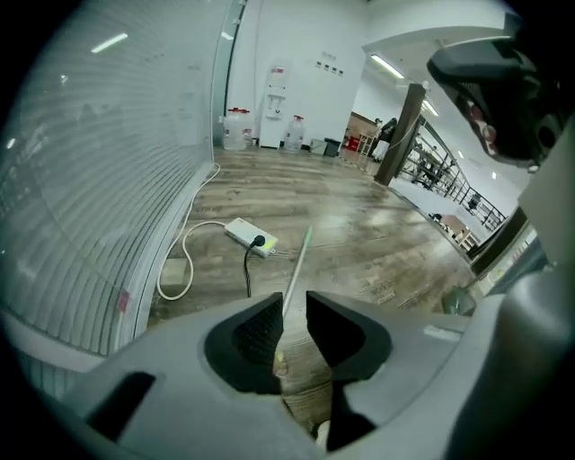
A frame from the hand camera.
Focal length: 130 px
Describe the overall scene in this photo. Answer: A wide-angle view past a gripper's dark-tipped fingers shows an indoor room with white walls and a ribbed, translucent panel on the left. A power strip with a black plug and a thin pale stick lie in front of the gripper. A white water dispenser and large clear bottles stand by the far wall, with a dark pillar and railings to the right.
In this picture, how far from the camera is the spot at pixel (226, 298) in metres? No need to be exact. Digits only. Answer: 0.32
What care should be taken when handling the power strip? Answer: Keep it dry and avoid yanking its cord.
Which sits further from the lens, the point at (298, 265) or the spot at pixel (254, 206)? Answer: spot at pixel (254, 206)
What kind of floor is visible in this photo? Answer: The floor has a brownish-grey wood-plank look.
Depth reading at the spot at pixel (296, 285) in metres? No need to be exact. Digits only. Answer: 0.39
